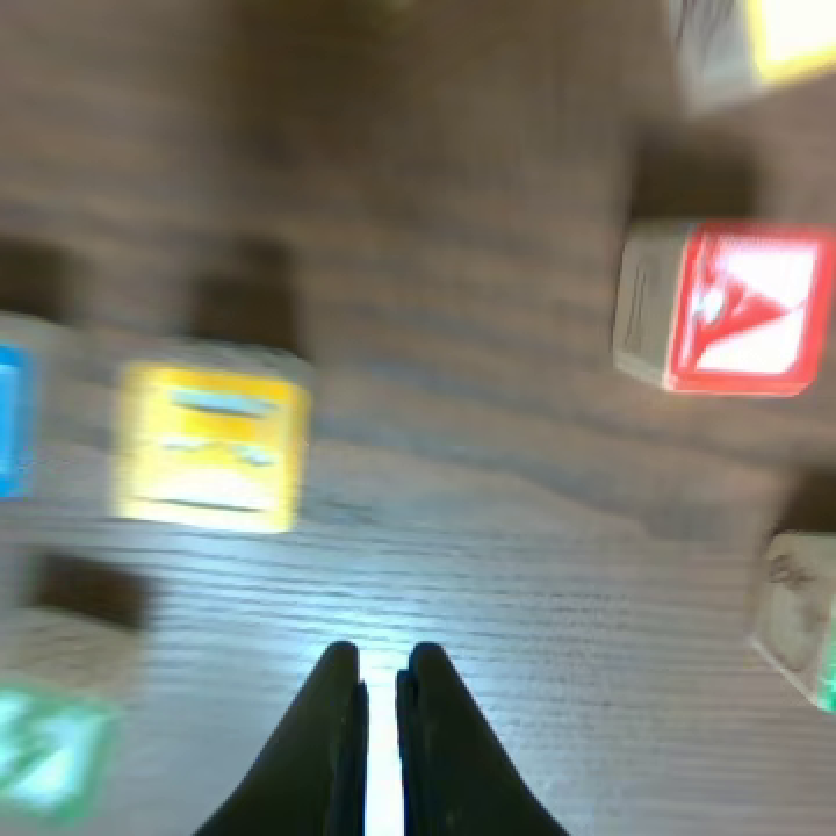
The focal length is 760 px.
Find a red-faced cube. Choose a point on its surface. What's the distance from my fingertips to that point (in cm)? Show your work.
Where the fingertips would meet: at (369, 685), depth ≈ 9.5 cm
Red-faced cube: at (725, 282), depth ≈ 14.1 cm
Forward = object depth − fingertip depth = 14.1 − 9.5 = 4.6 cm
Right of the fingertips ≈ 6.6 cm
Down from the fingertips ≈ -5.9 cm
Distance = √(forward² + right² + down²) = √(4.6² + 6.6² + (-5.9)²) = 10.0 cm
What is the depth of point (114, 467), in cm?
17.3
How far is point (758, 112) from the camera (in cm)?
16.3
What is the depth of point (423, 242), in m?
0.166
